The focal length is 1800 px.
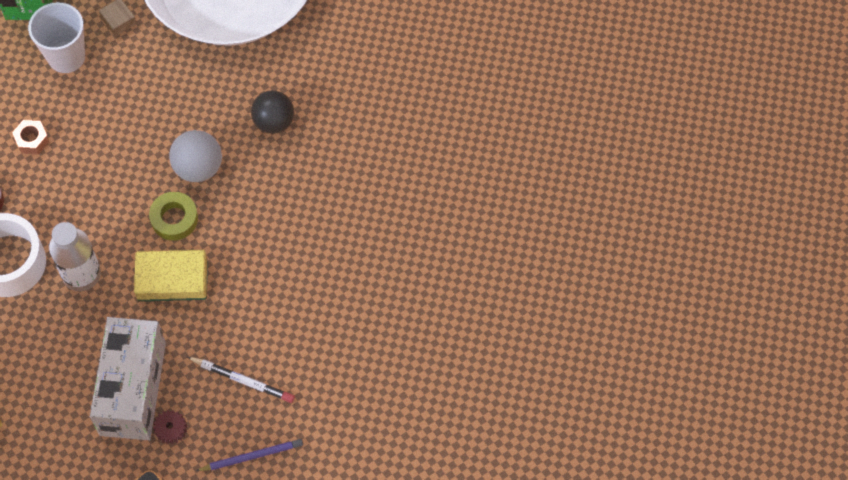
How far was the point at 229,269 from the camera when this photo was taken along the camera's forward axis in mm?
2279

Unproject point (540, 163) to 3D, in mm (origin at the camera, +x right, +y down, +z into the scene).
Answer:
(152, -100, 2343)

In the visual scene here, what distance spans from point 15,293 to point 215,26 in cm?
45.3

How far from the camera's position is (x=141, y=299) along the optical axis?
225.6 cm

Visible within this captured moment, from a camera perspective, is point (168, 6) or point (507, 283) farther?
point (168, 6)

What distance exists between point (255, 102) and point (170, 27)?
16.2cm

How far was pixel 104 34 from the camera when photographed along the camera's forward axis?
241.9 cm

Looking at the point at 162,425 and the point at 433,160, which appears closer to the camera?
the point at 162,425

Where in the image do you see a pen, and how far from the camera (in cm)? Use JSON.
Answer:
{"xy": [252, 455], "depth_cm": 217.0}

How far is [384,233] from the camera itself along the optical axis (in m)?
2.301

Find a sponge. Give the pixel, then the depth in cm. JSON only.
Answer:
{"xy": [170, 275], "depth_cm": 224.3}

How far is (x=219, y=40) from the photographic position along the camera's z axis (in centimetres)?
241.1

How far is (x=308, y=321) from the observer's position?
7.385 feet

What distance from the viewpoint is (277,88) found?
7.828 ft

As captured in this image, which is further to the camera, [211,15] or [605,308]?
[211,15]

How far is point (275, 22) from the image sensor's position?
7.949 feet

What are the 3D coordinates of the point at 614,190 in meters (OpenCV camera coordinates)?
(0.246, -0.064, 2.327)

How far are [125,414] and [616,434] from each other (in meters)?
0.591

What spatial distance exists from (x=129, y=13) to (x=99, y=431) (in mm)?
584
